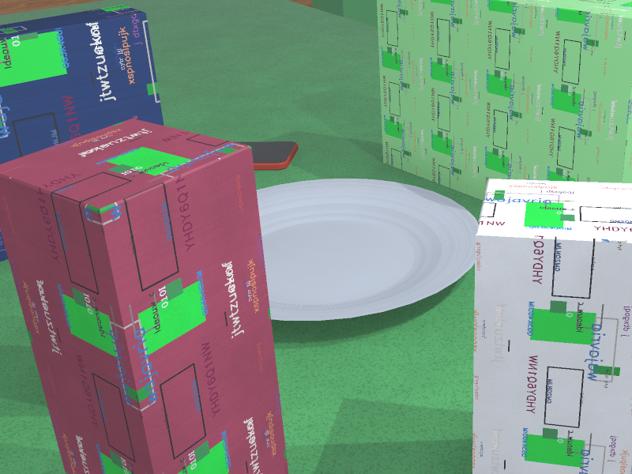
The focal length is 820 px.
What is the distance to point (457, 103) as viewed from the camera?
74.6 cm

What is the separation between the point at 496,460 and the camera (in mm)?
391

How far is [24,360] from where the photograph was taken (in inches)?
22.54

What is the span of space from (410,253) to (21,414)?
31.9 cm

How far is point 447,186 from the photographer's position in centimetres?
79.4

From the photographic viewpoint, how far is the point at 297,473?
0.450m

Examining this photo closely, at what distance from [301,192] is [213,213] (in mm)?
452

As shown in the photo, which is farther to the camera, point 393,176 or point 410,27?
point 393,176

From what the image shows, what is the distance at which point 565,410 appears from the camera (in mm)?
369

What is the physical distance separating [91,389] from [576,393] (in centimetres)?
20.9

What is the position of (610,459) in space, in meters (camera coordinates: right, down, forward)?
(0.134, 0.102, 0.374)

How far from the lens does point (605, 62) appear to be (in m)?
0.605

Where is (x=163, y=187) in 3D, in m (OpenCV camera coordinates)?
(-0.055, -0.018, 0.293)

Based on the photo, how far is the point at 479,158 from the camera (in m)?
0.745

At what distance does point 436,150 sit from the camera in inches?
31.12

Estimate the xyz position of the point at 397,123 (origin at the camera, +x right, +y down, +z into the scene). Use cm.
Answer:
(8.3, -11.4, 82.6)

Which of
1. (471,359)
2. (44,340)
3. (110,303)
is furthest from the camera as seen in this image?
(471,359)

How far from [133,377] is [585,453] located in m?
0.210

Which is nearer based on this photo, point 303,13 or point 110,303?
point 110,303

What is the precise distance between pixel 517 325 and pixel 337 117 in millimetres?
694

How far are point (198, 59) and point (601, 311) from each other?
1.113 metres

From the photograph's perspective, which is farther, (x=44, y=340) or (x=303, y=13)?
(x=303, y=13)

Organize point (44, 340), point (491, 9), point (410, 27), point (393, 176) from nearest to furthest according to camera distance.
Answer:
point (44, 340) < point (491, 9) < point (410, 27) < point (393, 176)
